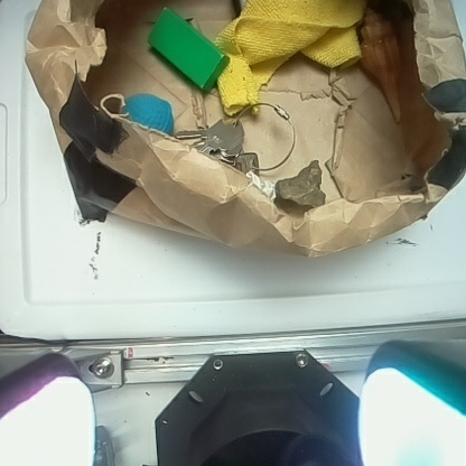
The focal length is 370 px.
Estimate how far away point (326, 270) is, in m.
0.281
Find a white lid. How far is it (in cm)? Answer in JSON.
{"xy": [244, 280], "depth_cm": 28.2}
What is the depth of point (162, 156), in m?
0.182
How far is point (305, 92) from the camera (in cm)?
28.3
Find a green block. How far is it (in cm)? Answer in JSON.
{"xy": [187, 46], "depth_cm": 26.9}
